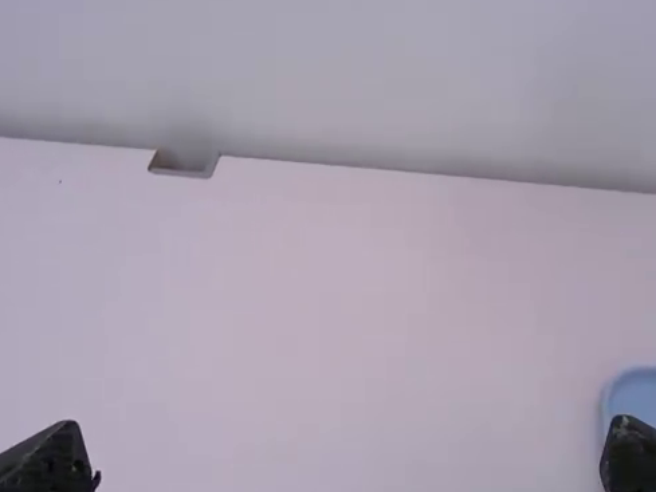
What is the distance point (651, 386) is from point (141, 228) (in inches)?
16.13

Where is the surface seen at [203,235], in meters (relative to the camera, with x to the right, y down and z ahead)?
(-0.106, -0.009, 0.451)

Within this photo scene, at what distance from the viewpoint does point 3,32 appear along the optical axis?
475 mm

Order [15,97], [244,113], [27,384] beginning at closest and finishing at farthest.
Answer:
[27,384]
[244,113]
[15,97]

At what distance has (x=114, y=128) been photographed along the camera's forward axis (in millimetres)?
543

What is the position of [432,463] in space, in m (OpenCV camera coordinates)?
(0.066, 0.136, 0.325)

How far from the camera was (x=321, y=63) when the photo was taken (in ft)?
1.438

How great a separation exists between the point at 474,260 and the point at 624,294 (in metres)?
0.114

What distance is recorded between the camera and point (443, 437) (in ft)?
1.097

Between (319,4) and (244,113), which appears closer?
(319,4)

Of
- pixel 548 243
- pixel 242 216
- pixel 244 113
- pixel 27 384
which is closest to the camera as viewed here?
pixel 27 384

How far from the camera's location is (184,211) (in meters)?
0.469

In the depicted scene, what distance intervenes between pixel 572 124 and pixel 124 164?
409 millimetres

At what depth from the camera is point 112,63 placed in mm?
479

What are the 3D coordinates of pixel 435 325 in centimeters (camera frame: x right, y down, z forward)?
(7.9, 5.8, 38.4)

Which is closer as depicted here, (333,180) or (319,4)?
(319,4)

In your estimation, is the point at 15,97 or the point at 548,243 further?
the point at 15,97

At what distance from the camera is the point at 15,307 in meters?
0.418

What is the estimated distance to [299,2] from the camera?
39.9cm

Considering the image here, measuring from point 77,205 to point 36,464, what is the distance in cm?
44.5

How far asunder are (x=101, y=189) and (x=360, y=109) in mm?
249

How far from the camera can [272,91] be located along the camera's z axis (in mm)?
470

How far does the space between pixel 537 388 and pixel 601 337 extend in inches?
2.58
